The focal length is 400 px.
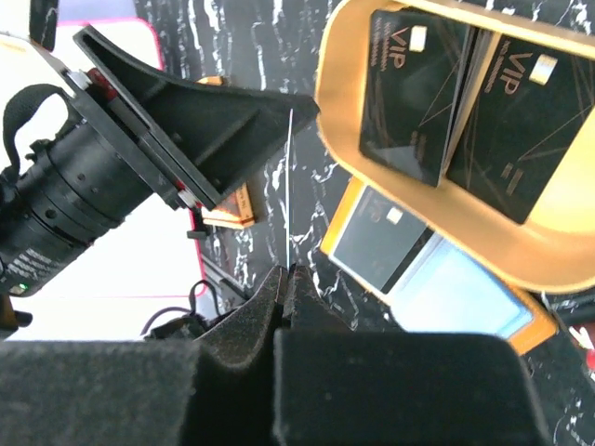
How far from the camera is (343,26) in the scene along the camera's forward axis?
233 millimetres

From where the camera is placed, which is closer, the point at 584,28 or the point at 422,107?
the point at 584,28

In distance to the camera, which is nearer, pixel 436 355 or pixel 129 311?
pixel 436 355

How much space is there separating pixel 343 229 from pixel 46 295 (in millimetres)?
596

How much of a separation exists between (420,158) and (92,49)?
6.89 inches

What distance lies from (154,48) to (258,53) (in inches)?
8.15

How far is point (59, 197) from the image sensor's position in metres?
0.215

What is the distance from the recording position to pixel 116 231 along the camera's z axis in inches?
24.79

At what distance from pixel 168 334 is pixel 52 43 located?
37.0 centimetres

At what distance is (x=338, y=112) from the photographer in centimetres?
26.8

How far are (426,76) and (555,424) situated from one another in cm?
22.0

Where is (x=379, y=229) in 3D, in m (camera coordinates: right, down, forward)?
(0.058, 0.005, 0.284)

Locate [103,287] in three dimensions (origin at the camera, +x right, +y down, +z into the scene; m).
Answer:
(-0.322, 0.108, 0.675)

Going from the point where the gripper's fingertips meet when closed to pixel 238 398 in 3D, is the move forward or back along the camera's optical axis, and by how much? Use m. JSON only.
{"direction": "back", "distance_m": 0.101}

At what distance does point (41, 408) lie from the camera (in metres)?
0.030

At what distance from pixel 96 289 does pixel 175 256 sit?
0.514ft

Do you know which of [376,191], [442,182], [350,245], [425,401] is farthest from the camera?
[350,245]

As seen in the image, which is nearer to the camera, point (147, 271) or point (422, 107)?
point (422, 107)

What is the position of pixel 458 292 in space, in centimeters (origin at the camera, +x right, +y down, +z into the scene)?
(10.3, 4.4, 25.4)

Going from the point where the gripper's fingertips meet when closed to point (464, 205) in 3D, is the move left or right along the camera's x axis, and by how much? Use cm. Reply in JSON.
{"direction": "right", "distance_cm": 9.9}

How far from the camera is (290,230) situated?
43.1 centimetres

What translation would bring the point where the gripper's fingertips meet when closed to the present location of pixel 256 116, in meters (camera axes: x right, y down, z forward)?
(-0.019, -0.077, 0.070)

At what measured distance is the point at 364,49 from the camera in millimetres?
245

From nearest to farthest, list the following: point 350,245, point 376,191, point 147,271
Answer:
point 376,191
point 350,245
point 147,271

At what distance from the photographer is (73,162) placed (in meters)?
0.210

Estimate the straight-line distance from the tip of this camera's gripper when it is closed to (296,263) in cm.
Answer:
29.4

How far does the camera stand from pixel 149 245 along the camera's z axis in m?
0.639
